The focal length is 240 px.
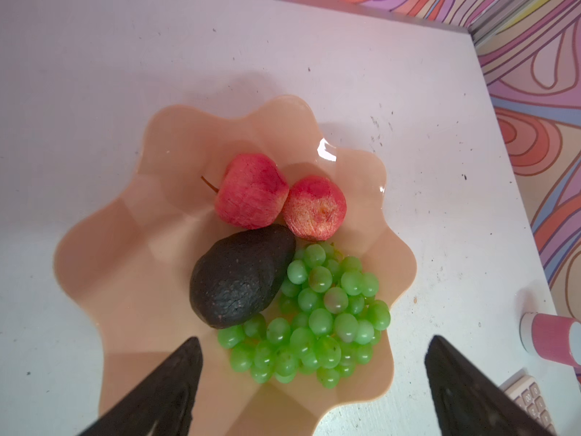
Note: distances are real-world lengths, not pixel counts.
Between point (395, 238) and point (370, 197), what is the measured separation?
44 millimetres

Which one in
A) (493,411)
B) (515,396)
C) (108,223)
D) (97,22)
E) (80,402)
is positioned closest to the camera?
(493,411)

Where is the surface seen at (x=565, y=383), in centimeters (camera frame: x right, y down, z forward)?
(46.6, 26.2, 37.2)

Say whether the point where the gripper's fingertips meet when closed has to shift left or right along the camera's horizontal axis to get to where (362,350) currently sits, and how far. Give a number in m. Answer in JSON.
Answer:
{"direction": "right", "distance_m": 0.049}

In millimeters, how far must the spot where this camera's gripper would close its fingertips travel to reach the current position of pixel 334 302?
89

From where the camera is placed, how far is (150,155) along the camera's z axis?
0.173m

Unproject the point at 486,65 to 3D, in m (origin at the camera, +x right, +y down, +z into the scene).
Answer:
(0.421, -0.306, 0.481)

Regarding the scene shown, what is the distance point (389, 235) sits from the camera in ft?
0.774

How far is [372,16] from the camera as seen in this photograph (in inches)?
14.39

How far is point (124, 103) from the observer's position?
0.227m

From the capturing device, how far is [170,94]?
24.0 cm

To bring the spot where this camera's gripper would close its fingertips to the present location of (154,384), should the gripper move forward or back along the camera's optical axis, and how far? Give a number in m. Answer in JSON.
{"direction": "back", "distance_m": 0.020}

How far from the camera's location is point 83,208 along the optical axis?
8.12 inches

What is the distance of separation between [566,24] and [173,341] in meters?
0.694

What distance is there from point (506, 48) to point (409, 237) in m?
0.455

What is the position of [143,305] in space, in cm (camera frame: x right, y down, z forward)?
(-9.9, 5.5, 17.6)

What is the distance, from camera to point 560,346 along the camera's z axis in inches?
12.19

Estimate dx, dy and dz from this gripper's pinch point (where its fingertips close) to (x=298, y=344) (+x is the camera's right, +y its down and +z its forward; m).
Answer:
(-0.001, 0.033, 0.078)

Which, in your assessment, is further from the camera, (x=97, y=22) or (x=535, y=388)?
(x=535, y=388)

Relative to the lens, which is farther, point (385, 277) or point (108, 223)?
point (385, 277)

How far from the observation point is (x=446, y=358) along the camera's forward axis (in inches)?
3.07

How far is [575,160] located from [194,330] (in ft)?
2.064

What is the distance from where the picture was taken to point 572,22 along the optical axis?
0.356 m

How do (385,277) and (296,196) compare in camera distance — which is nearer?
(296,196)

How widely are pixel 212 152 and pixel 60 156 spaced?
11.6 centimetres

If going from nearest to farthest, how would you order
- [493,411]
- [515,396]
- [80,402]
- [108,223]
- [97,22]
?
[493,411], [108,223], [80,402], [97,22], [515,396]

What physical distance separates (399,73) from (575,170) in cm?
36.2
